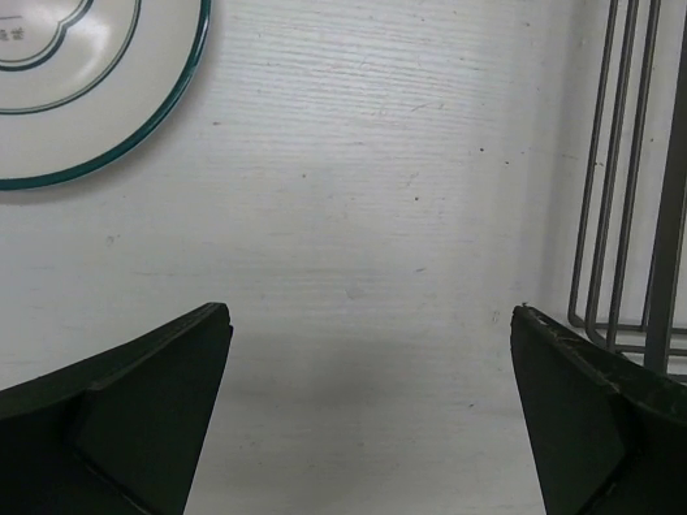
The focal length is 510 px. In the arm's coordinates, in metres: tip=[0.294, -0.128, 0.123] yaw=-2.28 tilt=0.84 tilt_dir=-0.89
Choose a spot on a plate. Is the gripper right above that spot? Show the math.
Plate: at (93, 27)
Where the gripper would land: (333, 280)
Error right in the image ≈ -0.109 m
Error up in the image ≈ 0.118 m
Image right, in the arm's axes = (cos(yaw), sin(yaw)) = (cos(-2.28), sin(-2.28)) = (-0.651, -0.759)
Image up, in the arm's axes = (-sin(yaw), cos(yaw)) = (0.759, -0.651)
Move = error right × image right + error up × image up = -0.109 × (-0.651, -0.759) + 0.118 × (0.759, -0.651) = (0.161, 0.006) m
Goal = tip + move = (0.294, -0.128) + (0.161, 0.006) = (0.455, -0.122) m
Distance to move = √(0.161² + 0.006²) = 0.161 m
Lined up (within 0.02 m)? 0.161 ≥ 0.02, so no
